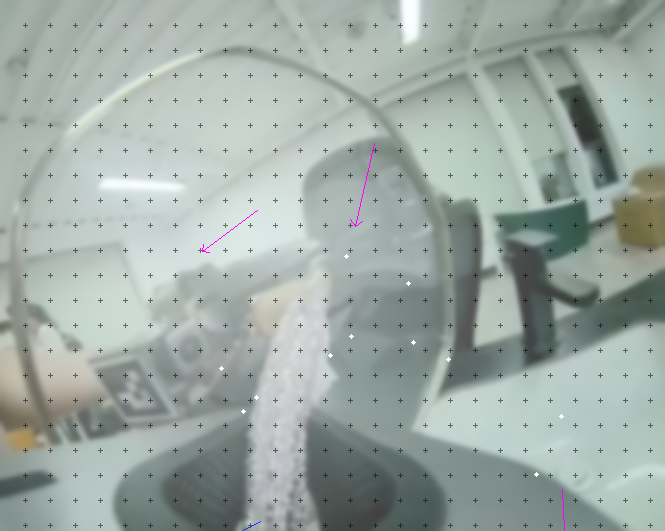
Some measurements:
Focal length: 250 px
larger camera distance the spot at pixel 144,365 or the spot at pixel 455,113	The spot at pixel 455,113.
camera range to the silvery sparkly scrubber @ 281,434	0.077m.
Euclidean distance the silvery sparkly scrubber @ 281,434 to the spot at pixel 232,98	3.404m.
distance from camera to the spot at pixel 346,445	0.068m.
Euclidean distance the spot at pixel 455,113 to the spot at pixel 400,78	0.863m.
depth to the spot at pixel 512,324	1.551m.
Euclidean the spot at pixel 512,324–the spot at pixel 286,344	1.980m.
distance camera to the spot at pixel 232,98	2.521m.
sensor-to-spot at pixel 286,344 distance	0.097m.
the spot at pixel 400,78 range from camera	2.924m.
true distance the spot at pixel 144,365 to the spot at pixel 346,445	0.127m.
